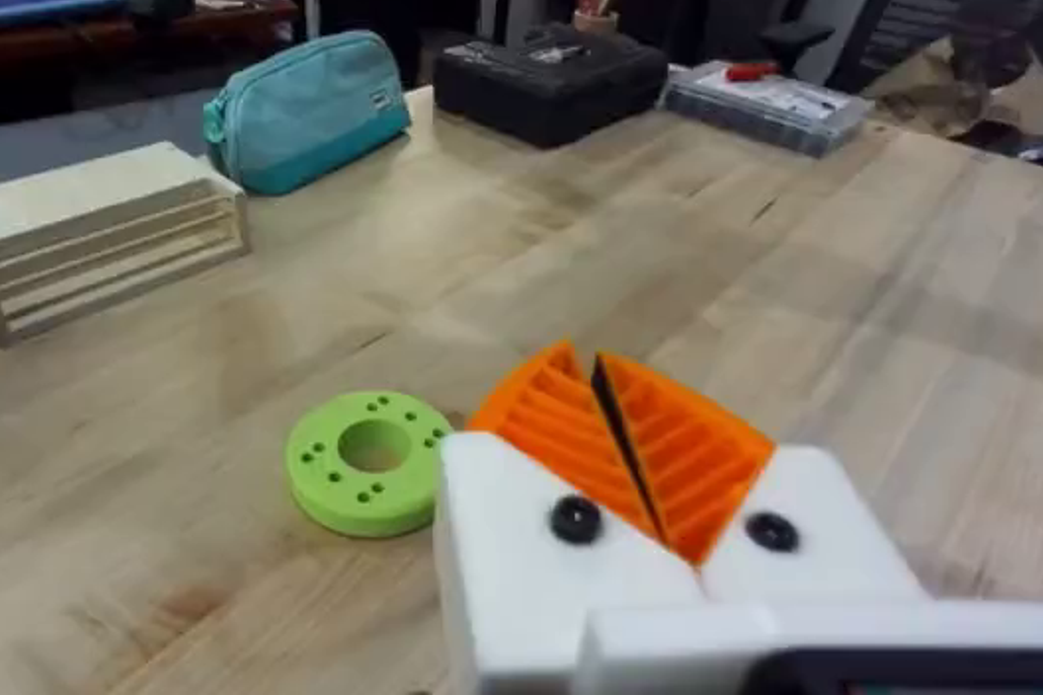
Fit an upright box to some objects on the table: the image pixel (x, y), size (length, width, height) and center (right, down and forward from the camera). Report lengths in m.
- green disc with holes: [366, 463], [0.085, 0.077, 0.021], [-0.079, 0.060, 0.363] m

